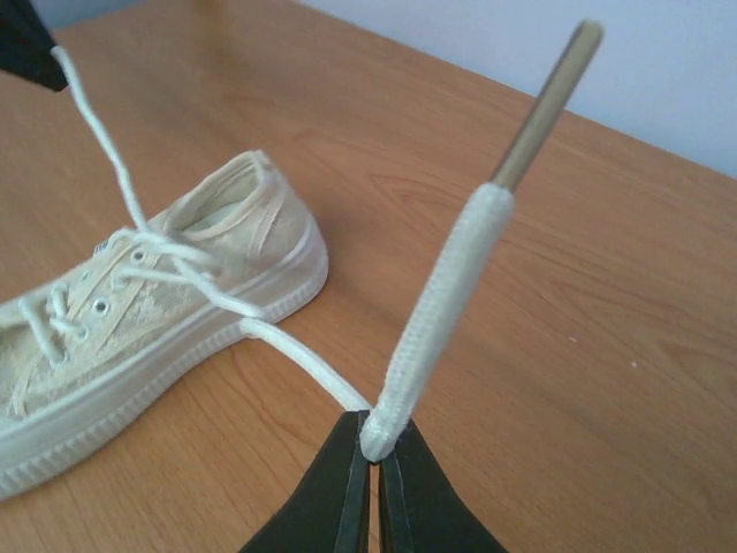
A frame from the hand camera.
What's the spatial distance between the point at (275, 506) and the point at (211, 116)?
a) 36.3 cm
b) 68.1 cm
a
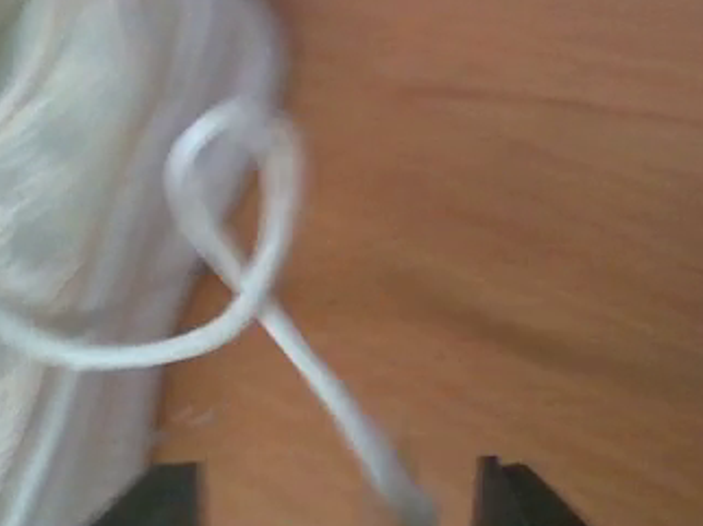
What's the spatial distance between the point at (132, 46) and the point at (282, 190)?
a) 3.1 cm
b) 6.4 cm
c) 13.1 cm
b
